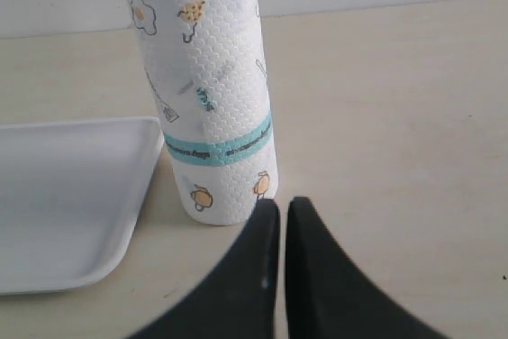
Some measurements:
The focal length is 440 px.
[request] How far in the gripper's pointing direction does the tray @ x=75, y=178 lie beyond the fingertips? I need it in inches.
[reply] 10.2 inches.
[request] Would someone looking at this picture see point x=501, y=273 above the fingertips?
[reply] No.
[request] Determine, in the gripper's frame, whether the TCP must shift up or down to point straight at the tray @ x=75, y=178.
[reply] Down.
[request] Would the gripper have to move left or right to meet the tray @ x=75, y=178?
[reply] Left.
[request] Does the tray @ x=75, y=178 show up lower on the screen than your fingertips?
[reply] No.
